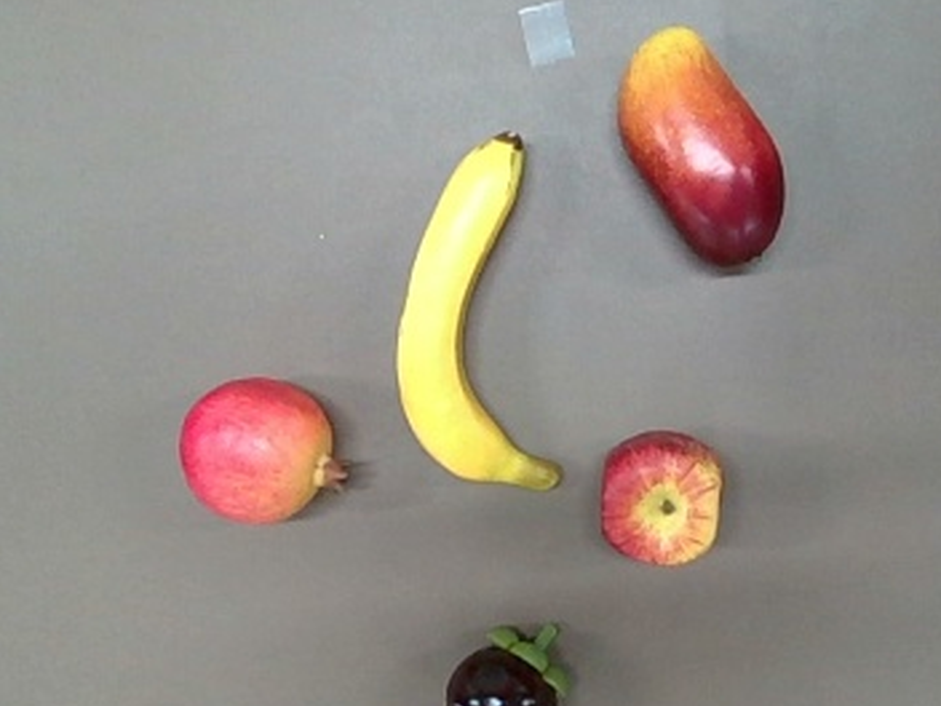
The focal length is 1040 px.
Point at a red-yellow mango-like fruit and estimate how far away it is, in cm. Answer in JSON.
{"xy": [699, 145], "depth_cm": 49.3}
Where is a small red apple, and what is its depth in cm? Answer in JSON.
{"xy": [658, 474], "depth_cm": 51.4}
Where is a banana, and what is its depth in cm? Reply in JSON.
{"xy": [450, 415], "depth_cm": 54.3}
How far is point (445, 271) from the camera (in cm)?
52.8
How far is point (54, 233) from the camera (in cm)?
57.1
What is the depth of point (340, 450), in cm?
58.5
